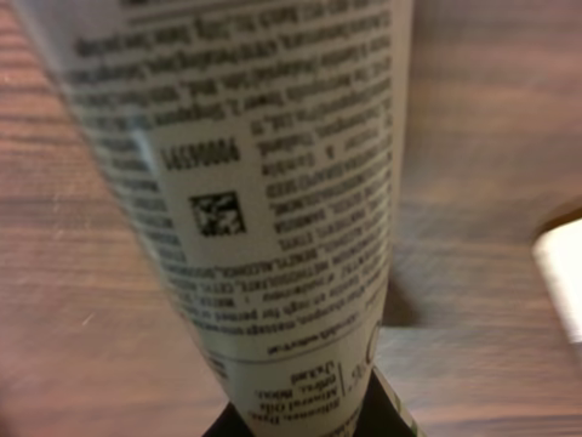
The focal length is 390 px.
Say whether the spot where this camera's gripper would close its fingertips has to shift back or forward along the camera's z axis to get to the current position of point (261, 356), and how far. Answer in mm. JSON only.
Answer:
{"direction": "back", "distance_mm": 35}

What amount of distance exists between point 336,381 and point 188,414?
134mm

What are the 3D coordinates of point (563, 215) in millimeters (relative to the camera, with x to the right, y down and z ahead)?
(85, -1, 118)

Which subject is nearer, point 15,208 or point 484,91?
point 484,91

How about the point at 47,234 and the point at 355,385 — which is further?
the point at 47,234

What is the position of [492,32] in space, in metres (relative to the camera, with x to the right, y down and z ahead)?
(0.052, -0.048, 0.099)

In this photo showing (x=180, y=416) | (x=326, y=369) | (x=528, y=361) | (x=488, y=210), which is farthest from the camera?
(x=180, y=416)

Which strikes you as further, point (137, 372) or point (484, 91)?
point (137, 372)

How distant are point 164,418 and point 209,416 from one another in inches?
0.79

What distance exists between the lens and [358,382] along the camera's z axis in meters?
0.068

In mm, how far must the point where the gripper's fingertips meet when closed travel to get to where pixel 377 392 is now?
31

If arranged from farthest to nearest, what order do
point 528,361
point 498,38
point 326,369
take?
1. point 528,361
2. point 498,38
3. point 326,369

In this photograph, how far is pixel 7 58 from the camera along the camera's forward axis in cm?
11.3

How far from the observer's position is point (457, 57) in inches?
4.02

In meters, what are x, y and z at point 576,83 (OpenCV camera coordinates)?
(0.078, -0.037, 0.102)

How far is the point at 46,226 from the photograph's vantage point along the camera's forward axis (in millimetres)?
136

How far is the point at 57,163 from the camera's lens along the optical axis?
126 millimetres

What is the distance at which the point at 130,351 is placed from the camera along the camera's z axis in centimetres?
15.8

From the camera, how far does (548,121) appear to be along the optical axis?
0.350 feet

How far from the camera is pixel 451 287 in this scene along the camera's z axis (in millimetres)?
133

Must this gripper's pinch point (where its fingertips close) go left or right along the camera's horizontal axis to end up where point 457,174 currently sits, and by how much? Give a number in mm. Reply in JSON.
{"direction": "right", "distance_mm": 45}

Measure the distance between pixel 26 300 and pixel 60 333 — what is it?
18 mm

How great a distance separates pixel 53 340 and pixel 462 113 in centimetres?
16.9

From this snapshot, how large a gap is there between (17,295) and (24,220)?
3.4 centimetres

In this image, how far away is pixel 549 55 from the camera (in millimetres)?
100

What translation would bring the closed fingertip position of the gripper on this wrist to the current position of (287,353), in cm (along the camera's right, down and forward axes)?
(-0.5, -1.4, -3.6)

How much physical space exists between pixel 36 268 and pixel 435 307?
0.143 m
